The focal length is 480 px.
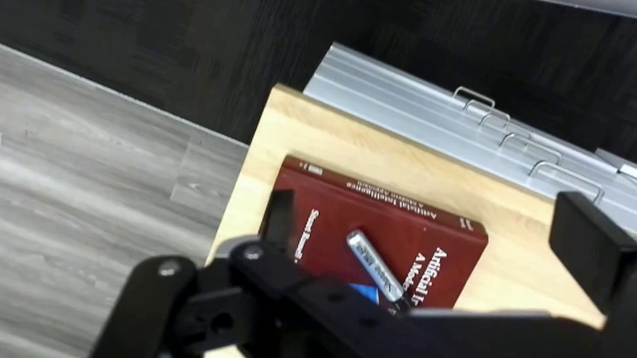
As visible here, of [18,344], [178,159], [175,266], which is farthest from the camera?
[18,344]

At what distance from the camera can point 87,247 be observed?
1700mm

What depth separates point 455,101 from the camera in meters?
1.130

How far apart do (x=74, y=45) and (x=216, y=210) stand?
2.196ft

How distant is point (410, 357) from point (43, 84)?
1.708m

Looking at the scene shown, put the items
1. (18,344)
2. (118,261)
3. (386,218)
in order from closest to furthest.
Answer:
(386,218) < (118,261) < (18,344)

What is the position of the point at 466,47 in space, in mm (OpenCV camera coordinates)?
(428, -379, 1344)

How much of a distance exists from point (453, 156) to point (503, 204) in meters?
0.079

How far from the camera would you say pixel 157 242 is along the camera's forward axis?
1670 mm

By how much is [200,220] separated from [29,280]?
69.4cm

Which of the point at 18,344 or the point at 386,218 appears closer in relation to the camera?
the point at 386,218

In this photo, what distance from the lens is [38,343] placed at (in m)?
1.869

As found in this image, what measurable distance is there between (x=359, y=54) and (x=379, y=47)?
0.146 meters

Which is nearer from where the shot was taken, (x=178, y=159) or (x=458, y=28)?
(x=458, y=28)

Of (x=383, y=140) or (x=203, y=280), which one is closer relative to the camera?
(x=203, y=280)

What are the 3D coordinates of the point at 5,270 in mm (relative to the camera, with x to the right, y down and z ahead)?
(-1118, 327, 1764)

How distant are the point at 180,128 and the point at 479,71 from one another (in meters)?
0.930

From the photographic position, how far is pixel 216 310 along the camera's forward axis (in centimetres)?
11.4

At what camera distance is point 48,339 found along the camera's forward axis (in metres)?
1.857

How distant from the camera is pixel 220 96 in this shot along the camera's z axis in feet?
4.842

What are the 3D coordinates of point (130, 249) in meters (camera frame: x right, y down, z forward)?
(-0.649, 0.242, 1.687)

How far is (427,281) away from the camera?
54.2 centimetres

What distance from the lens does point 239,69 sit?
144.1 cm
